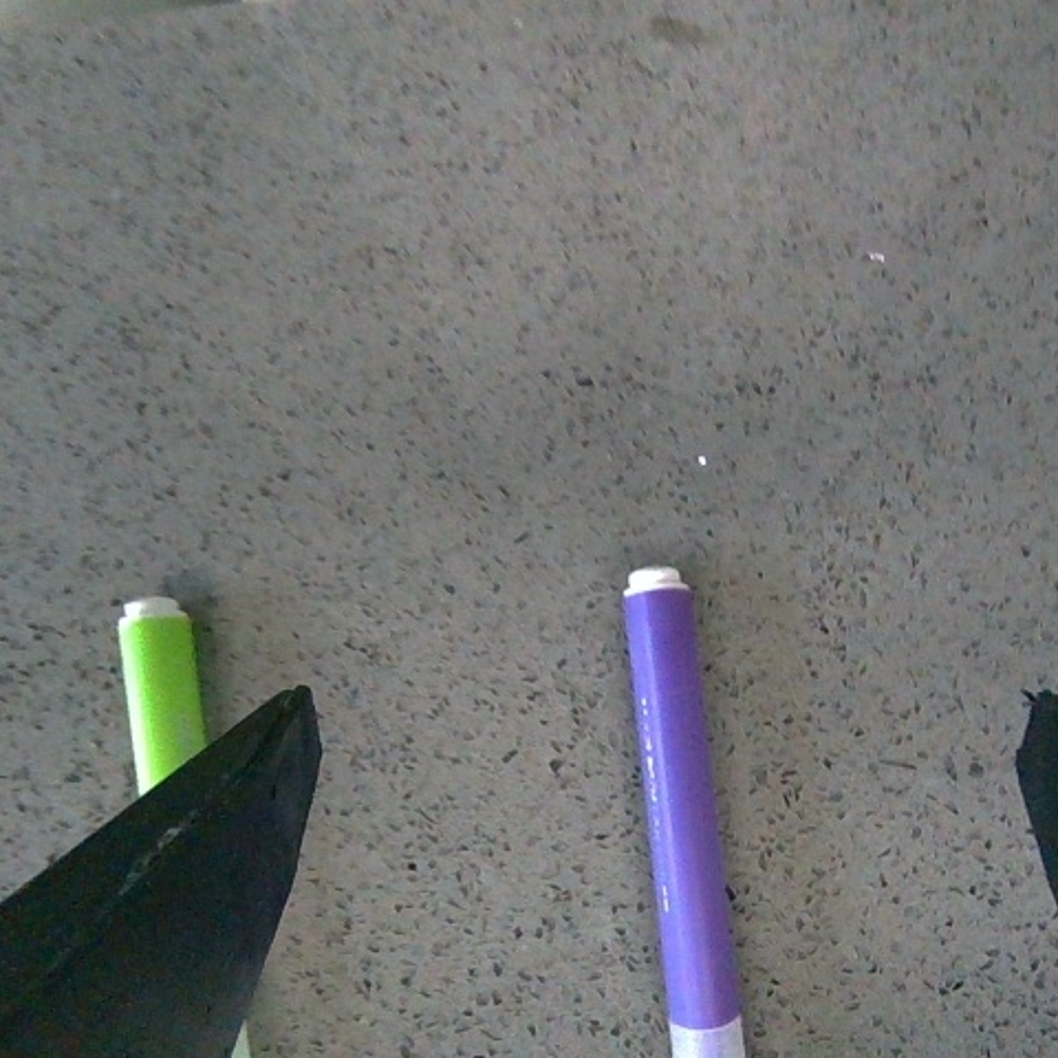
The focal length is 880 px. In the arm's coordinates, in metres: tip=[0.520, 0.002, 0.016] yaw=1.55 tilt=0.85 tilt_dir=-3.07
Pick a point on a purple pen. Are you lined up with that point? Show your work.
Purple pen: at (682, 816)
Spot straight below the gripper: (656, 776)
Gap right in the picture: about 0.005 m
Gap up in the picture: about -0.008 m
Picture right, in the arm's axes = (cos(yaw), sin(yaw)) = (cos(1.55), sin(1.55)) = (0.021, 1.000)
Picture up, in the arm's axes = (-sin(yaw), cos(yaw)) = (-1.000, 0.021)
Move = gap right * picture right + gap up * picture up = 0.005 * (0.021, 1.000) + (-0.008) * (-1.000, 0.021) = (0.008, 0.005) m
Goal = tip + move = (0.520, 0.002) + (0.008, 0.005) = (0.528, 0.007) m
Length of the move = sqrt(0.008^2 + 0.005^2) = 0.009 m
Lined up (within 0.02 m)? 0.009 < 0.02, so yes
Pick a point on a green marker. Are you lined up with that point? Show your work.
Green marker: at (153, 629)
Spot straight below the gripper: (656, 776)
Gap right in the picture: about -0.116 m
Gap up in the picture: about 0.031 m
Picture right, in the arm's axes = (cos(yaw), sin(yaw)) = (cos(1.55), sin(1.55)) = (0.021, 1.000)
Picture up, in the arm's axes = (-sin(yaw), cos(yaw)) = (-1.000, 0.021)
Move = gap right * picture right + gap up * picture up = -0.116 * (0.021, 1.000) + 0.031 * (-1.000, 0.021) = (-0.033, -0.115) m
Goal = tip + move = (0.520, 0.002) + (-0.033, -0.115) = (0.487, -0.113) m
Length of the move = sqrt((-0.033)^2 + (-0.115)^2) = 0.120 m
Lined up (within 0.02 m)? 0.120 >= 0.02, so no
